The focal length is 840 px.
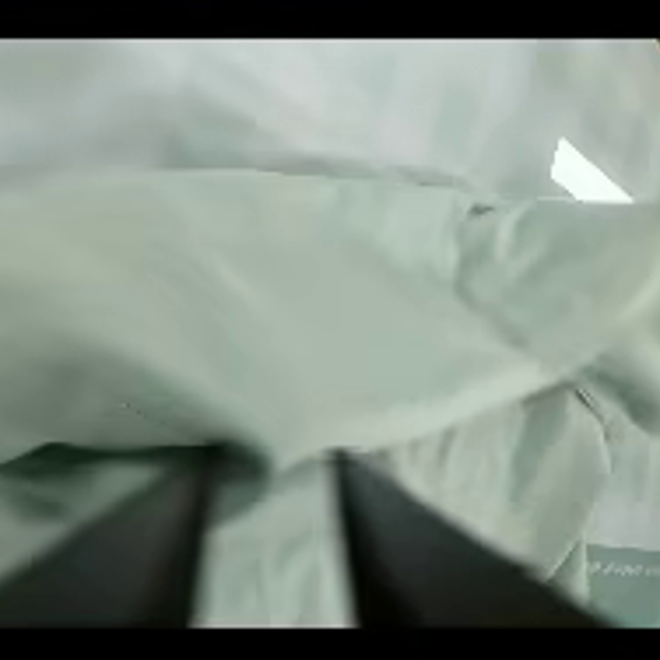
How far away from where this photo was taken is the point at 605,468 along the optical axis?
2.131 ft

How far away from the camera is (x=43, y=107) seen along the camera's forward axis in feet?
0.872

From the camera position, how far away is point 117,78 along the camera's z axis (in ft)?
0.934

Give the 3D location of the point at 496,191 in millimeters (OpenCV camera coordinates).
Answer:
(93, -78, 479)

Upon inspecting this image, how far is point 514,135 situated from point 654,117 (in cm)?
20.5

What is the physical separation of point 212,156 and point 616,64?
36.1cm

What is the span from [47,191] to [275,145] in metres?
0.108

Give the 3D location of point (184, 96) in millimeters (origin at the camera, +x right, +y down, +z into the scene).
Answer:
(-53, -85, 307)

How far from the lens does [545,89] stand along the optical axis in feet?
1.656

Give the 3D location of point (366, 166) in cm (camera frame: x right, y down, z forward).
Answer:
(1.7, -7.5, 39.1)

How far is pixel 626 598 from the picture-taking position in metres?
0.720

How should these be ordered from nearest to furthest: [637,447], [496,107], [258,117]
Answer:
[258,117] < [496,107] < [637,447]

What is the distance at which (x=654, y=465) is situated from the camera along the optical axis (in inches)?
28.76

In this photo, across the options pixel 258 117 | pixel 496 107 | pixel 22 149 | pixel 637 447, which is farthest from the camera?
pixel 637 447

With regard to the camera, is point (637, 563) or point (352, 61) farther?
point (637, 563)

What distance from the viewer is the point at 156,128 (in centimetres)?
30.0

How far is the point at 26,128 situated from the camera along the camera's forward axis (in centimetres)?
26.2

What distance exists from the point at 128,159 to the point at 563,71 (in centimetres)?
32.4

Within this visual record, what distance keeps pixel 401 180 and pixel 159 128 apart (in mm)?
148

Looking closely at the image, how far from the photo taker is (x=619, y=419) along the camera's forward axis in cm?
65.7

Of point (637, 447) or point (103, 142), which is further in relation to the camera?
point (637, 447)

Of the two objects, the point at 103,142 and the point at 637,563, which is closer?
the point at 103,142
